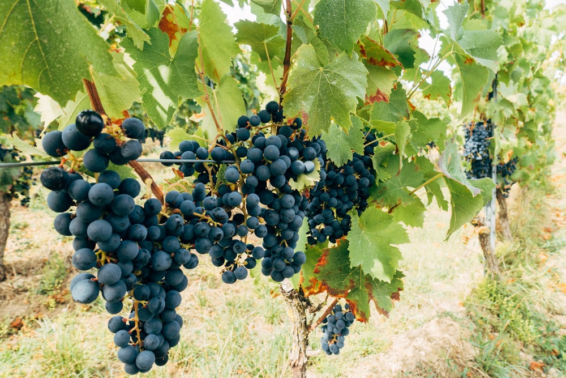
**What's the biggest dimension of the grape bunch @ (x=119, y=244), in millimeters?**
Around 190 millimeters, longest side.

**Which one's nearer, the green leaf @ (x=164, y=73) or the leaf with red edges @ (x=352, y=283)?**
The green leaf is closer.

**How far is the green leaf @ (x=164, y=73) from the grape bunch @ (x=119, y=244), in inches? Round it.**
My estimate is 8 inches.

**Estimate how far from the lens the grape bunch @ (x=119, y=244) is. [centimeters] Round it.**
27 centimeters.

